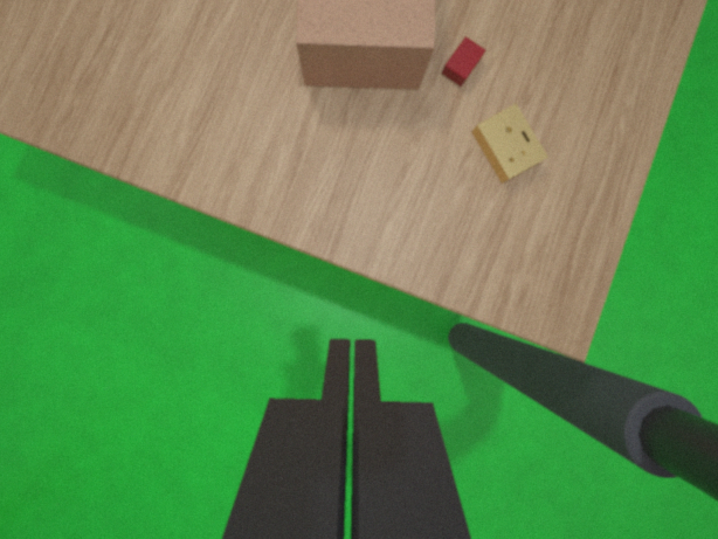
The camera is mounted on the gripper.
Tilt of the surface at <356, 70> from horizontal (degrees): 90°
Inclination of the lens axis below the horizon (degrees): 87°
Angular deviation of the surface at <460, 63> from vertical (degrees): 90°
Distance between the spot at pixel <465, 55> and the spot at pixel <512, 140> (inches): 4 inches
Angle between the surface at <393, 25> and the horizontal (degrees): 0°
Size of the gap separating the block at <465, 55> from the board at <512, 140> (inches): 2 inches
